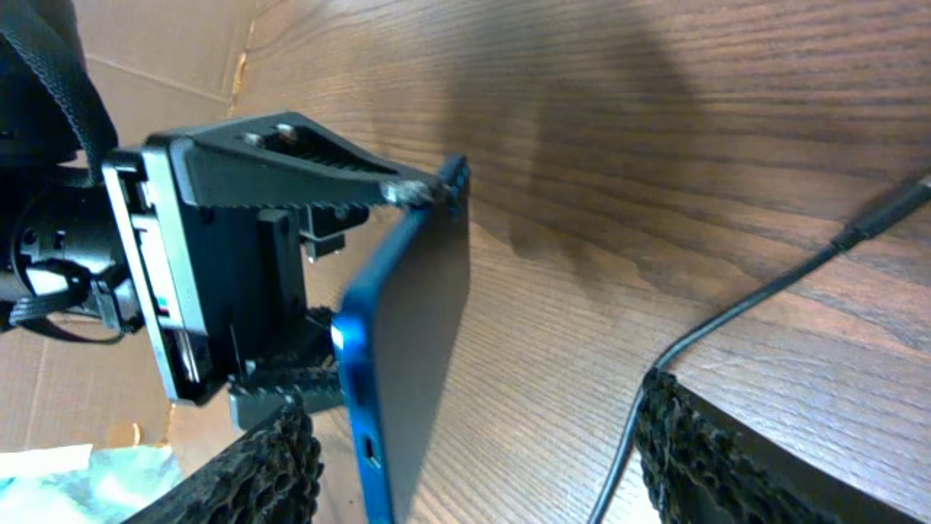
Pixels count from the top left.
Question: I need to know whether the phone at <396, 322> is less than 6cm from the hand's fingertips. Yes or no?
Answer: yes

